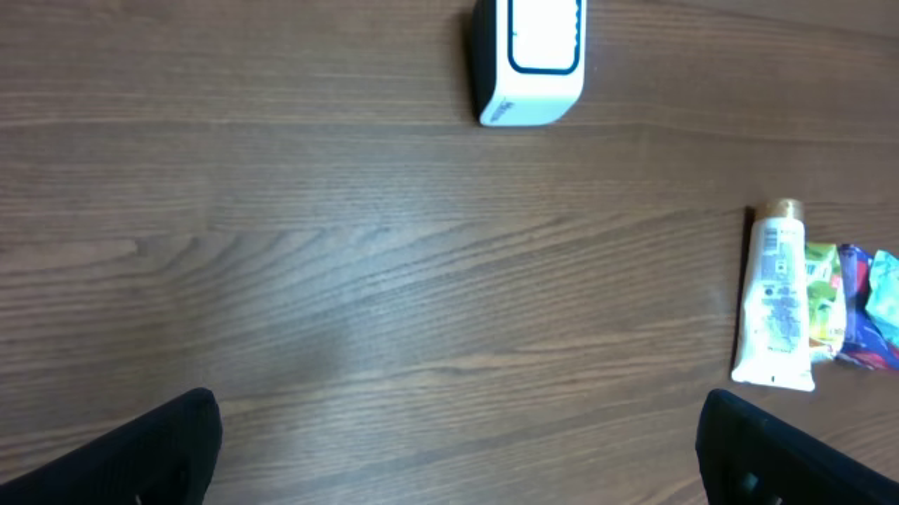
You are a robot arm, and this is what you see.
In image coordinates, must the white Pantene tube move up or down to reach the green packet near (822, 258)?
up
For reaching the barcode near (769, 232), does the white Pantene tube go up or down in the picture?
up
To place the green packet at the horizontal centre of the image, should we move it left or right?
left
